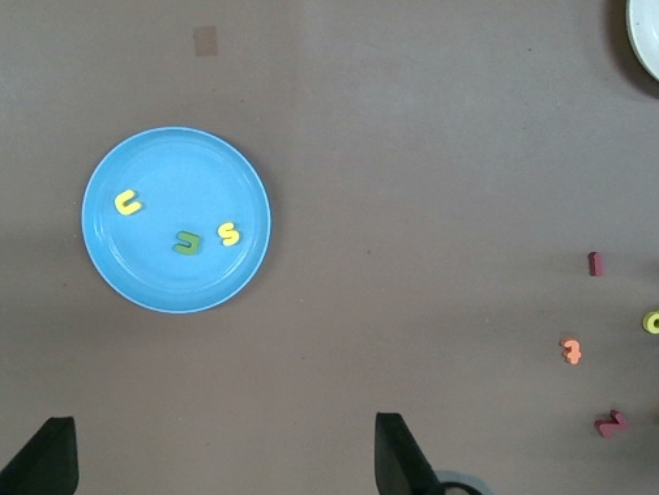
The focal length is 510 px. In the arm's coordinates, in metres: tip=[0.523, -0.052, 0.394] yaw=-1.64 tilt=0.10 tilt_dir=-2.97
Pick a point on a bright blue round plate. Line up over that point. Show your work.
Bright blue round plate: pixel (176, 216)
Going straight down, the gripper lands at: (243, 227)
Error right in the picture ≈ -0.072 m
Error up in the picture ≈ 0.014 m
Picture right, in the arm's axes = (cos(yaw), sin(yaw)) = (cos(-1.64), sin(-1.64)) = (-0.069, -0.998)
Picture up, in the arm's axes = (-sin(yaw), cos(yaw)) = (0.998, -0.069)
Move = error right × picture right + error up × picture up = -0.072 × (-0.069, -0.998) + 0.014 × (0.998, -0.069) = (0.019, 0.071) m
Target = tip + move = (0.523, -0.052) + (0.019, 0.071) = (0.542, 0.019) m
Distance to move = √(0.019² + 0.071²) = 0.073 m
Already lined up (within 0.02 m)? 0.073 ≥ 0.02, so no
